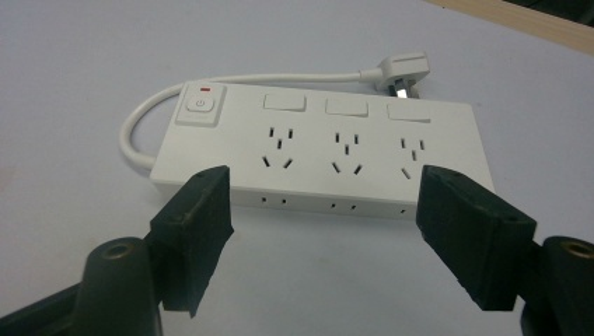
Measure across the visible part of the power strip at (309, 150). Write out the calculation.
Real size ≈ 20.8 cm
Edge pixels: (165, 137), (487, 166)
Size in the image = √((487 - 165)² + (166 - 137)²) = 323 px
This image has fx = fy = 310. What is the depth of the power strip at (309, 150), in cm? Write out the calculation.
Distance = focal length · real size / size in the image = 310 · 20.8 / 323 = 20.0 cm
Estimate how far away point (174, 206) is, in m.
0.075
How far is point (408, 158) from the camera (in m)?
0.194
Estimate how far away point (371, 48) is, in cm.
28.4
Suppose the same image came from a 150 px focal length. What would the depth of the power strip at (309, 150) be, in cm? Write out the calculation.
Distance = focal length · real size / size in the image = 150 · 20.8 / 323 = 9.7 cm
